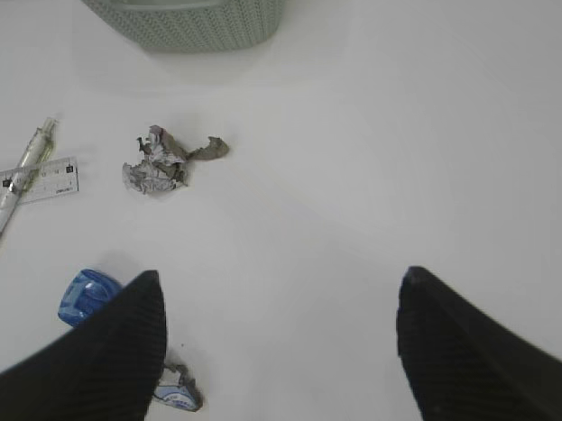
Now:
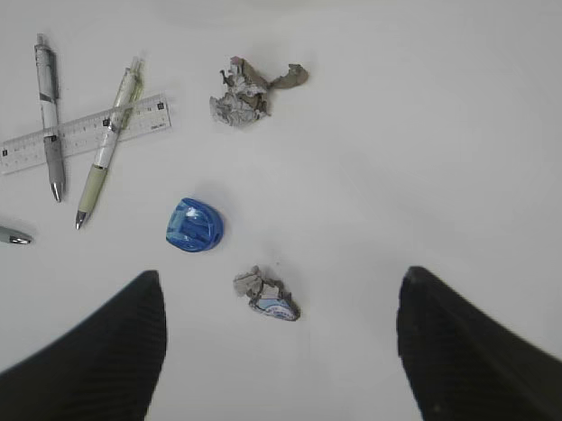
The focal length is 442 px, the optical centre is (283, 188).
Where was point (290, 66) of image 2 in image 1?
[210, 138]
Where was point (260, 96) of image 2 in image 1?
[178, 165]
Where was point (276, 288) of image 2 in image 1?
[178, 373]
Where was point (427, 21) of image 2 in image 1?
[341, 108]
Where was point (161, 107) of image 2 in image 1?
[69, 170]
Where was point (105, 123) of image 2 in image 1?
[6, 184]
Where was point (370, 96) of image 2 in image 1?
[287, 173]
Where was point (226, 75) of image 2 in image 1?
[144, 142]
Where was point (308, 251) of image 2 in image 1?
[217, 331]
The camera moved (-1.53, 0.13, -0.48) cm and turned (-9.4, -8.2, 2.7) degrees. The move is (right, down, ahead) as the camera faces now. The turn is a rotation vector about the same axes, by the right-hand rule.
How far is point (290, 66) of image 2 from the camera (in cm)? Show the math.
Match in image 1: (210, 138)
Lens distortion: small
Without the rotation = (210, 138) rotated by (9.4, 8.2, -2.7) degrees = (269, 66)
Parallax in x = 269 - 290 = -21 px
Pixels from centre = 269 - 283 = -14 px
Depth = (focal length * move right - pixels from centre * move ahead) / parallax = (442 * (-1.53) - (-14) * (-0.48)) / (-21) = (-676.26 - 6.72) / (-21) = -682.98 / (-21) = 32.5 cm
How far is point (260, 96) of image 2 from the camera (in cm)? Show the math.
Match in image 1: (178, 165)
Lens distortion: small
Without the rotation = (178, 165) rotated by (9.4, 8.2, -2.7) degrees = (239, 96)
Parallax in x = 239 - 260 = -21 px
Pixels from centre = 239 - 283 = -44 px
Depth = (focal length * move right - pixels from centre * move ahead) / parallax = (442 * (-1.53) - (-44) * (-0.48)) / (-21) = (-676.26 - 21.12) / (-21) = -697.38 / (-21) = 33.2 cm
